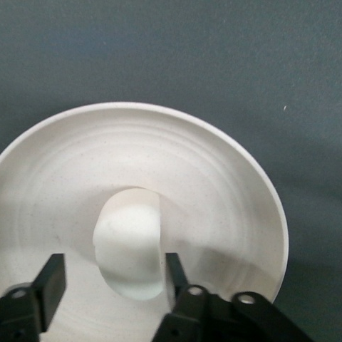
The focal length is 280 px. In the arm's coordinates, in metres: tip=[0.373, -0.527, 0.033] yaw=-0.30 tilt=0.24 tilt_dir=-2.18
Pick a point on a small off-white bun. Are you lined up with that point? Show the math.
Small off-white bun: at (129, 243)
Where the gripper would land: (115, 278)
Gap right in the picture ≈ 0.009 m
Gap up in the picture ≈ 0.025 m
Picture right, in the arm's axes = (cos(yaw), sin(yaw)) = (cos(-0.30), sin(-0.30)) = (0.955, -0.296)
Picture up, in the arm's axes = (-sin(yaw), cos(yaw)) = (0.296, 0.955)
Move = gap right · picture right + gap up · picture up = 0.009 · (0.955, -0.296) + 0.025 · (0.296, 0.955) = (0.016, 0.021) m
New position = tip + move = (0.373, -0.527) + (0.016, 0.021) = (0.389, -0.506) m
Length of the move = √(0.016² + 0.021²) = 0.026 m
Lined up (within 0.02 m)? 0.026 ≥ 0.02, so no
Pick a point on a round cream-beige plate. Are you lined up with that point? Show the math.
Round cream-beige plate: at (31, 185)
Where the gripper would land: (115, 278)
Gap right in the picture ≈ -0.057 m
Gap up in the picture ≈ 0.047 m
Picture right, in the arm's axes = (cos(yaw), sin(yaw)) = (cos(-0.30), sin(-0.30)) = (0.955, -0.296)
Picture up, in the arm's axes = (-sin(yaw), cos(yaw)) = (0.296, 0.955)
Move = gap right · picture right + gap up · picture up = -0.057 · (0.955, -0.296) + 0.047 · (0.296, 0.955) = (-0.041, 0.062) m
New position = tip + move = (0.373, -0.527) + (-0.041, 0.062) = (0.332, -0.465) m
Length of the move = √((-0.041)² + 0.062²) = 0.074 m
Lined up (within 0.02 m)? 0.074 ≥ 0.02, so no
